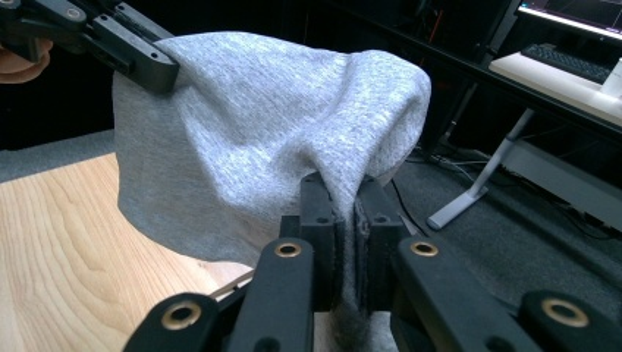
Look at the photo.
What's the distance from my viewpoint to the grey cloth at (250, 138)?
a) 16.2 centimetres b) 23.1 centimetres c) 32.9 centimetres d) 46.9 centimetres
a)
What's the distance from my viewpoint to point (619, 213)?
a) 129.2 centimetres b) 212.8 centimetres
a)
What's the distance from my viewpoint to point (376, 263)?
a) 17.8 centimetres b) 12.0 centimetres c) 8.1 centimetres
c)
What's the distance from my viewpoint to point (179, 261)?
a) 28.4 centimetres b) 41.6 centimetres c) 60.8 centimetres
b)
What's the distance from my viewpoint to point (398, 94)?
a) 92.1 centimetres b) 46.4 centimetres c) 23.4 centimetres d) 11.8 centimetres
d)
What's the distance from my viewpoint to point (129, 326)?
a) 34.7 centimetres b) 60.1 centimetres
a)
